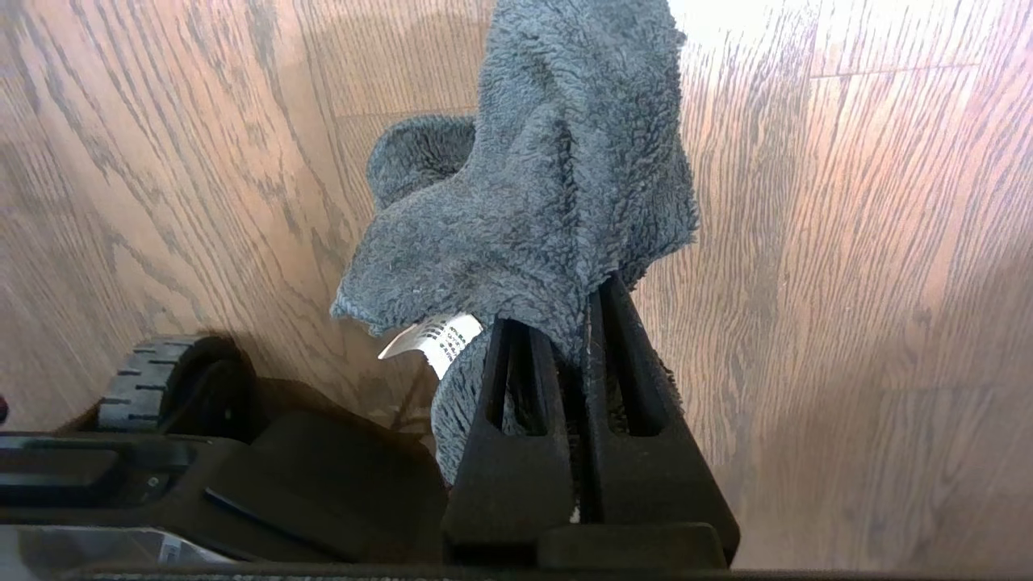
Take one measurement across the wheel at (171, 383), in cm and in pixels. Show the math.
Real size ~ 12.5 cm
Opposite edges: (111, 380), (252, 388)
Size in the image = sqrt((252 - 111)**2 + (388 - 380)**2) = 141 px
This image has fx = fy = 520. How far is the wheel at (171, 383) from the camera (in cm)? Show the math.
Distance from the camera = focal length * real size / size in the image = 520 * 12.5 / 141 = 46.1 cm
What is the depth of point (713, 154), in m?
0.42
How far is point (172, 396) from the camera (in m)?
0.44
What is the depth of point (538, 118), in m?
0.11
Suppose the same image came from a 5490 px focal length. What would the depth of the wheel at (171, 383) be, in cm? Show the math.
Distance from the camera = focal length * real size / size in the image = 5490 * 12.5 / 141 = 486.7 cm
